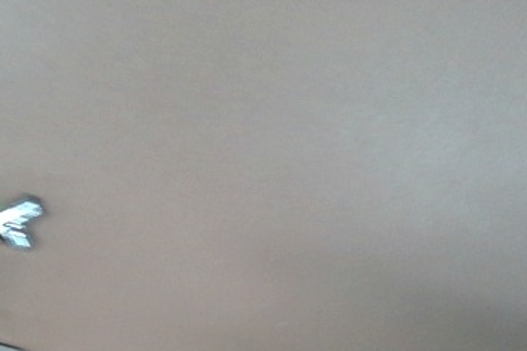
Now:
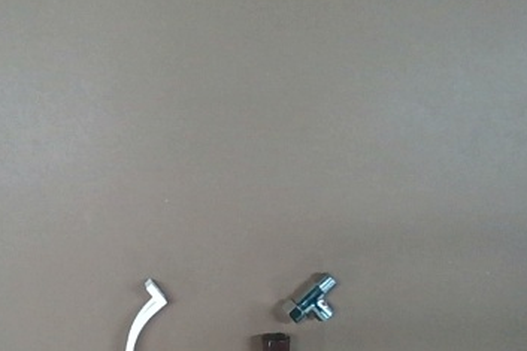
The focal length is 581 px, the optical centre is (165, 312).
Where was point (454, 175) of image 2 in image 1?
[212, 137]
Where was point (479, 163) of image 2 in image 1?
[243, 134]
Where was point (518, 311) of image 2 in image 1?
[240, 316]
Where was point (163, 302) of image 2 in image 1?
out of view
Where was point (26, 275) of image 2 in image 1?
out of view
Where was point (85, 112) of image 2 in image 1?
out of view
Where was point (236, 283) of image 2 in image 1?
out of view
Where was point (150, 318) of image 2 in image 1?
out of view
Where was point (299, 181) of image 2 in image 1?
[32, 75]
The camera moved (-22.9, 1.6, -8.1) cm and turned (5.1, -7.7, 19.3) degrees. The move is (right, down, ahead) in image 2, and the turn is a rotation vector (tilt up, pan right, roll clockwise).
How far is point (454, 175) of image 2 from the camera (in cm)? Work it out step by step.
In image 1: (212, 137)
Lens distortion: small
With the camera's turn undone = (212, 137) rotated by (-5.1, 7.7, -19.3) degrees = (237, 171)
Shift in x = 237 − 454 = -217 px
Pixels from centre = 237 − 165 = 72 px
Depth = (focal length × move right − pixels from centre × move ahead) ÷ shift = (581 × (-22.9) − 72 × (-8.1)) ÷ (-217) = (-13304.9 − (-583.2)) ÷ (-217) = -12721.7 ÷ (-217) = 58.6 cm
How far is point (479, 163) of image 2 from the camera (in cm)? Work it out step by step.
In image 1: (243, 134)
Lens distortion: small
With the camera's turn undone = (243, 134) rotated by (-5.1, 7.7, -19.3) degrees = (265, 157)
Shift in x = 265 − 479 = -214 px
Pixels from centre = 265 − 165 = 100 px
Depth = (focal length × move right − pixels from centre × move ahead) ÷ shift = (581 × (-22.9) − 100 × (-8.1)) ÷ (-214) = (-13304.9 − (-810)) ÷ (-214) = -12494.9 ÷ (-214) = 58.4 cm
